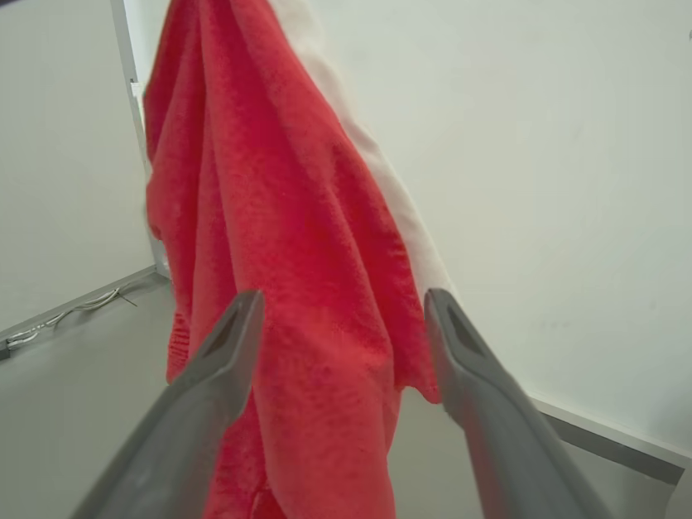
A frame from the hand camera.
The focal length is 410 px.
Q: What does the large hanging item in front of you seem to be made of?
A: Soft fabric
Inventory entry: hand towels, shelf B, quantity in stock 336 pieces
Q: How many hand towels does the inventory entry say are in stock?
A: 336 pieces
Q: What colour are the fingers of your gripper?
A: Grey
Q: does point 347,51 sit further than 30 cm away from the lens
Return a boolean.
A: True
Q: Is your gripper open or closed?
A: Open
